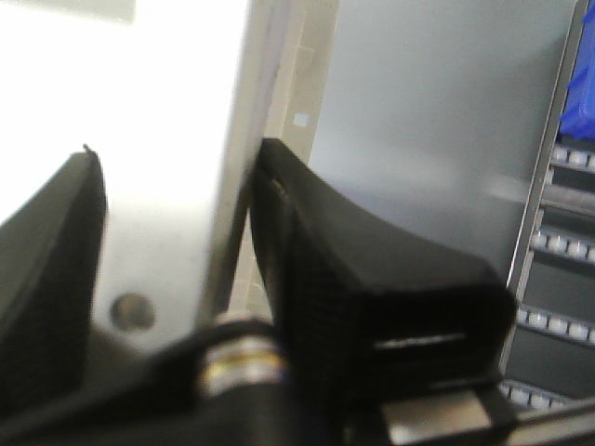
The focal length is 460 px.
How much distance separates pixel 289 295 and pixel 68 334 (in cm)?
4.1

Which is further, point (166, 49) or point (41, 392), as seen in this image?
point (166, 49)

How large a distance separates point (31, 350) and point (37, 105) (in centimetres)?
13.5

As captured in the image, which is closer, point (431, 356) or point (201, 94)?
point (431, 356)

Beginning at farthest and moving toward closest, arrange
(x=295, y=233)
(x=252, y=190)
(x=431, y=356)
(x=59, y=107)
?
(x=59, y=107) > (x=252, y=190) > (x=295, y=233) > (x=431, y=356)

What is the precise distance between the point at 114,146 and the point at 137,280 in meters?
0.032

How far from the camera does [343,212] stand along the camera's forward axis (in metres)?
0.087

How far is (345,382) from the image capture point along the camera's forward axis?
2.41 inches

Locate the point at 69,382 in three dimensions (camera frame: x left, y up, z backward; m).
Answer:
(0.041, -0.032, -0.084)

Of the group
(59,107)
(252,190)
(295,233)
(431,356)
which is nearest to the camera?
(431,356)

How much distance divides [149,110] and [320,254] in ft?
0.178

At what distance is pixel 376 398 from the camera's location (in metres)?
0.061

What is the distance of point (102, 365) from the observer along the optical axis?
0.313 feet

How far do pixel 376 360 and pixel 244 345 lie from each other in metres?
0.018

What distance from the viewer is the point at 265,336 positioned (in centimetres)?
6.6

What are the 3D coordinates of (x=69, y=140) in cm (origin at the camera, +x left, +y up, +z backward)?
(8.4, 2.4, -17.2)

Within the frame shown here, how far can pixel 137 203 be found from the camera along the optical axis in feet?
0.322

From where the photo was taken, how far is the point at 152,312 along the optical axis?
96 mm

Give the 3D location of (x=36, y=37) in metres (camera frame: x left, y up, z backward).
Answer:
(0.092, 0.060, -0.165)

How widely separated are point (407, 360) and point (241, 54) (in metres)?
0.073

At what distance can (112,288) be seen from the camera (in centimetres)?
9.7

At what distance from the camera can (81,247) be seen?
89mm
